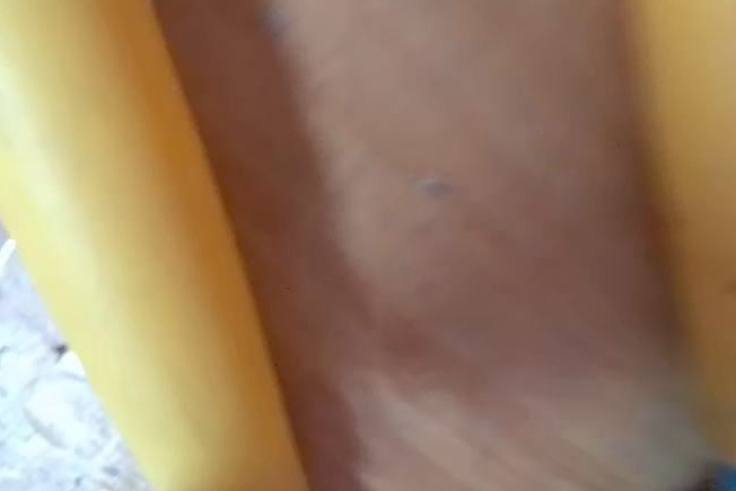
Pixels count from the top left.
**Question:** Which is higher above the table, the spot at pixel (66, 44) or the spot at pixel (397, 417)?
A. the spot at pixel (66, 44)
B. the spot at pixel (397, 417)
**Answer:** A.

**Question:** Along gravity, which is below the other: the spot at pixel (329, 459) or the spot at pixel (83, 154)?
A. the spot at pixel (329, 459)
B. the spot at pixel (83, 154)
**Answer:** A.

